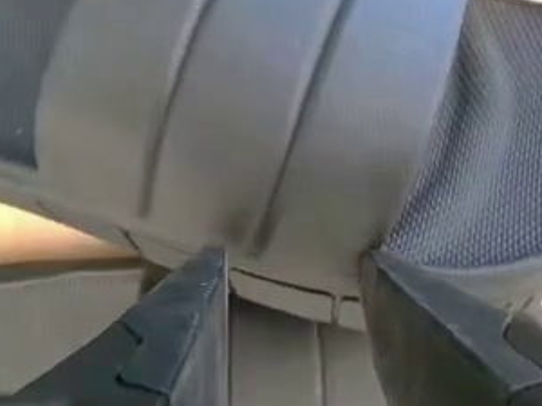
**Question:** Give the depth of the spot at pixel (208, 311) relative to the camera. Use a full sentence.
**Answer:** The depth of the spot at pixel (208, 311) is 7.9 cm.

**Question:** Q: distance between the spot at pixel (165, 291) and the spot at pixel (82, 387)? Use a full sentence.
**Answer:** Going straight from the spot at pixel (165, 291) to the spot at pixel (82, 387) covers 2.6 cm.

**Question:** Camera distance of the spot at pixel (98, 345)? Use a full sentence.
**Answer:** In this image, the depth of the spot at pixel (98, 345) is roughly 6.6 cm.

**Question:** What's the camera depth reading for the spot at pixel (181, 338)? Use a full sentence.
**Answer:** The spot at pixel (181, 338) is at a depth of 6.9 cm.

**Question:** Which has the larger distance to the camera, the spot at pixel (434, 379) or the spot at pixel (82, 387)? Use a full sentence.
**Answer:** Of the spot at pixel (434, 379) and the spot at pixel (82, 387), the more distant from the viewpoint is the spot at pixel (434, 379).

